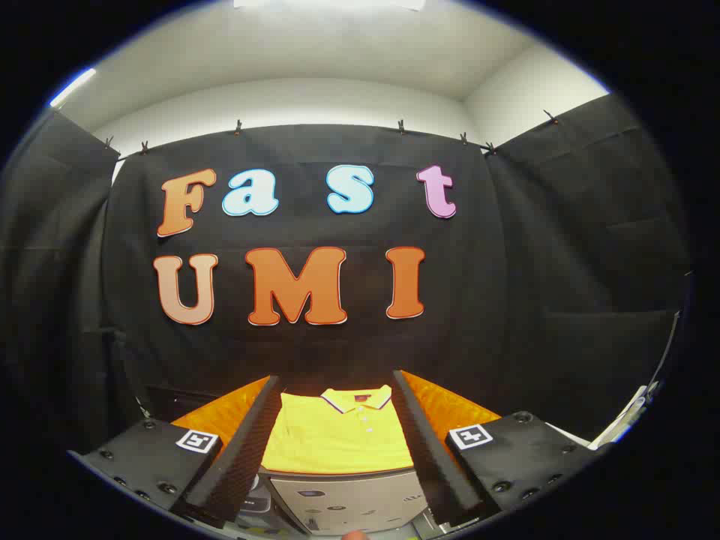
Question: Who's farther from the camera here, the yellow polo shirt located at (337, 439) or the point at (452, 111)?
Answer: The point at (452, 111)

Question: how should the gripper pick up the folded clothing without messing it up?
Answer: grip gently and keep it level

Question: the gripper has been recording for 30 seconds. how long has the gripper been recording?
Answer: it's been recording for 30 seconds.

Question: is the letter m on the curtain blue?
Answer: no, the m is orange

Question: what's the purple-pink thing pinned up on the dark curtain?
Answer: it's a cutout of the letter t.

